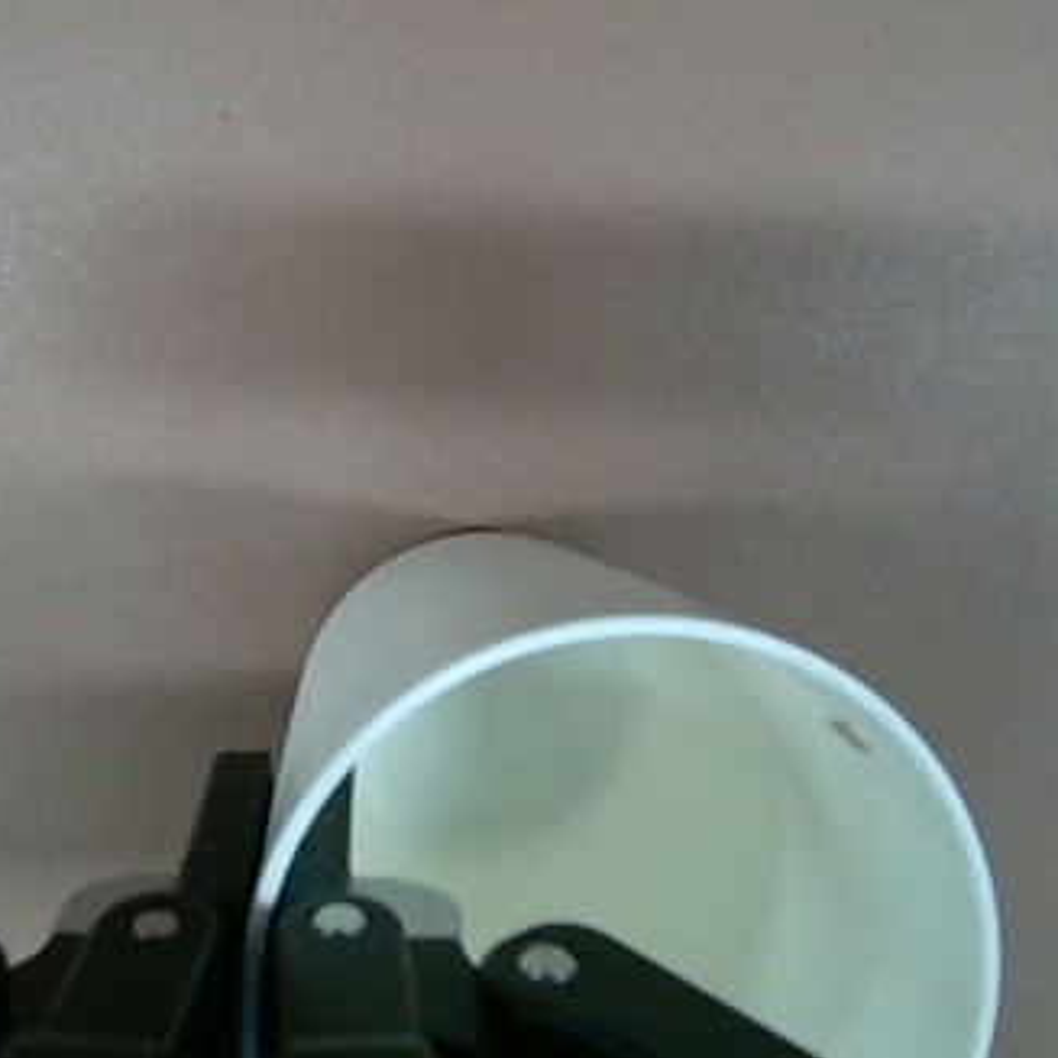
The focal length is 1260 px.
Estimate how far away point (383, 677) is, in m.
0.130
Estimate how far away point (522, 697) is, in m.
0.201
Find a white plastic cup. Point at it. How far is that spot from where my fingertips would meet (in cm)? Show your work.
Where the fingertips would meet: at (278, 873), depth: about 16.4 cm
White plastic cup: at (574, 749), depth: about 20.1 cm
Forward = object depth - fingertip depth = 20.1 - 16.4 = 3.7 cm
Right of the fingertips: about 4.5 cm
Down from the fingertips: about -0.6 cm
Distance = sqrt(forward^2 + right^2 + down^2) = sqrt(3.7^2 + 4.5^2 + (-0.6)^2) = 5.9 cm
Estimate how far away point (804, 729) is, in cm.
15.7
